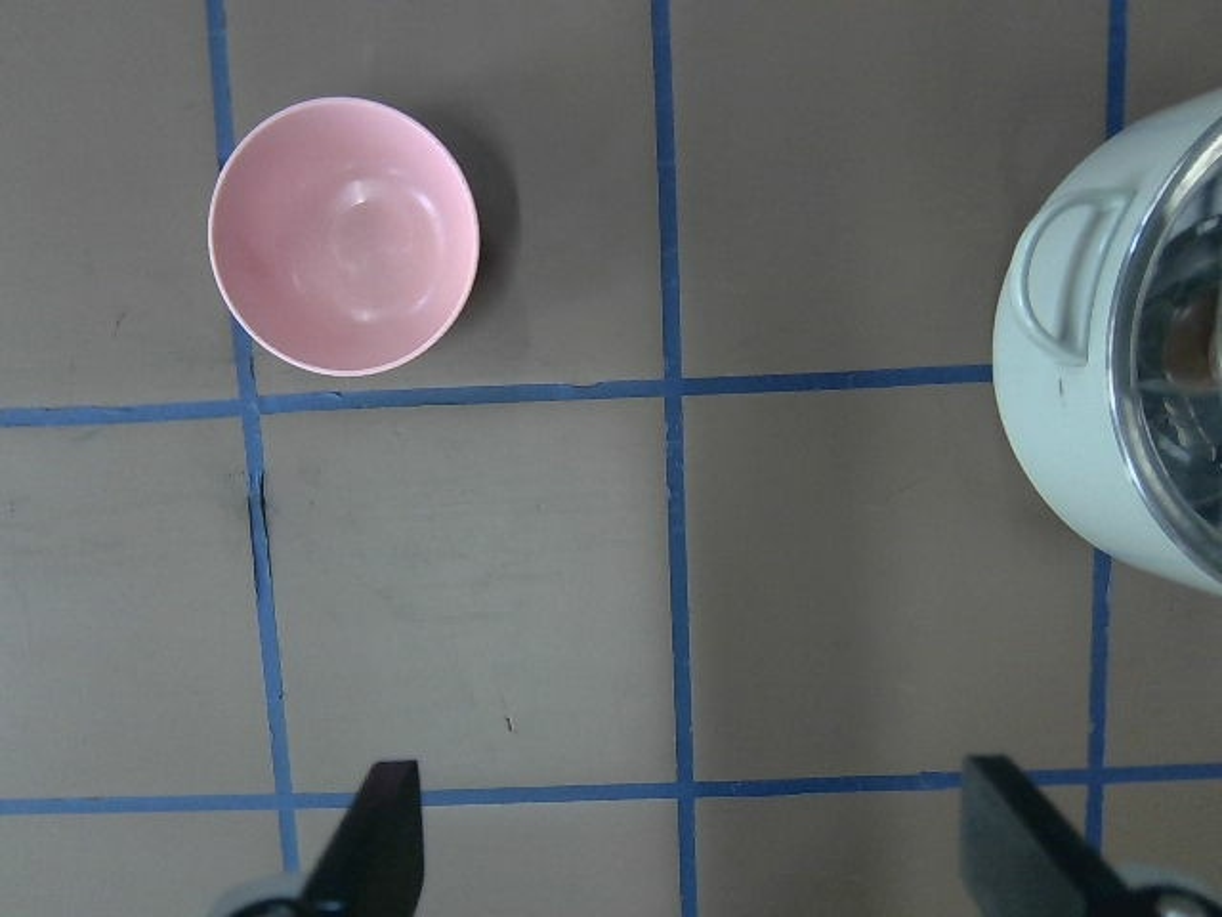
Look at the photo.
[INFO] the pink empty bowl physical width: 14 centimetres
[INFO] the pink empty bowl depth (from camera): 48 centimetres
